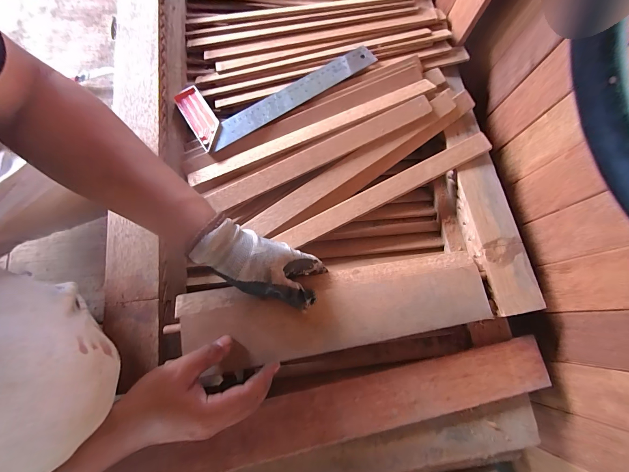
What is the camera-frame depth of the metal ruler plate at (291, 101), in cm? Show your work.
Edges: (218, 137), (372, 52)
Real size across the view ≈ 27.2 cm
Size in the image = √((372 − 218)² + (137 − 52)²) = 176 px
Focal length ≈ 290 px
Distance from the camera = focal length × real size ÷ size in the image = 290 × 27.2 ÷ 176 = 44.8 cm
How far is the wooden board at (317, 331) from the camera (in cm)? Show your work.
Edges: (180, 337), (484, 287)
Real size across the view ≈ 37.9 cm
Size in the image = √((484 − 180)² + (337 − 287)²) = 308 px
Distance from the camera = focal length × real size ÷ size in the image = 290 × 37.9 ÷ 308 = 35.7 cm
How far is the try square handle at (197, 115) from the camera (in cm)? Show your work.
Edges: (176, 94), (211, 150)
Real size across the view ≈ 10.1 cm
Size in the image = √((211 − 176)² + (150 − 94)²) = 66 px
Distance from the camera = focal length × real size ÷ size in the image = 290 × 10.1 ÷ 66 = 44.4 cm
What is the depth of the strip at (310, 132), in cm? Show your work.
Edges: (189, 182), (432, 83)
Real size across the view ≈ 38.8 cm
Size in the image = √((432 − 189)² + (182 − 83)²) = 262 px
Distance from the camera = focal length × real size ÷ size in the image = 290 × 38.8 ÷ 262 = 42.9 cm
